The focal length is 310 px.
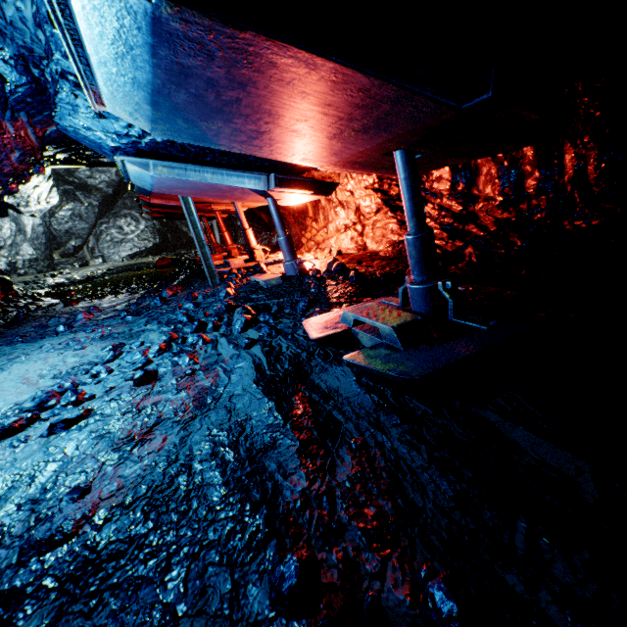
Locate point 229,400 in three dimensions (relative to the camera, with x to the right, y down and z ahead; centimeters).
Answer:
(-65, 67, 242)

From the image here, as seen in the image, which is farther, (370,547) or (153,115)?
(153,115)

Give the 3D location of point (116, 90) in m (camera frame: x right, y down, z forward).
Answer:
(-1.21, -1.36, 1.92)

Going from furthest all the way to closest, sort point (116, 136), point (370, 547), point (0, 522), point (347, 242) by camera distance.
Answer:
point (347, 242), point (116, 136), point (0, 522), point (370, 547)

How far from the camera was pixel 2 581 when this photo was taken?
133 centimetres

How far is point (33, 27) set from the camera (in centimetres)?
329

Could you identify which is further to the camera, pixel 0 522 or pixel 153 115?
pixel 153 115

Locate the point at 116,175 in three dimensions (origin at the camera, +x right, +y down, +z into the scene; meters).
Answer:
(-11.19, -7.80, 17.77)

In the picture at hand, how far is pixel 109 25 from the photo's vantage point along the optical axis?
132 centimetres

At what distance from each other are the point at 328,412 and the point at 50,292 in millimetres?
11330

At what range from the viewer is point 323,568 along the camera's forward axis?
1180 mm

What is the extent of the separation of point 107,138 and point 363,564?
4.79 metres

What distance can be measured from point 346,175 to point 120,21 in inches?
235

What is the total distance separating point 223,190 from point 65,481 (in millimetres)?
4171

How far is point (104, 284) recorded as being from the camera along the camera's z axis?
37.3 ft

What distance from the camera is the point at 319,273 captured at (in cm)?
558

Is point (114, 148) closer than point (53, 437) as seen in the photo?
No

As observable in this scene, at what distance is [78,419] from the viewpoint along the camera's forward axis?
246cm

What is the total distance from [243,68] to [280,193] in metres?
3.50

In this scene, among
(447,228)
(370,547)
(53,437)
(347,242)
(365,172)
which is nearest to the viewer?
(370,547)

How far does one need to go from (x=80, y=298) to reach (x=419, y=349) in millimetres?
8978

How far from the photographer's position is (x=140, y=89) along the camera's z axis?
5.86ft

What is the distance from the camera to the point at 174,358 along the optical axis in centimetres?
339
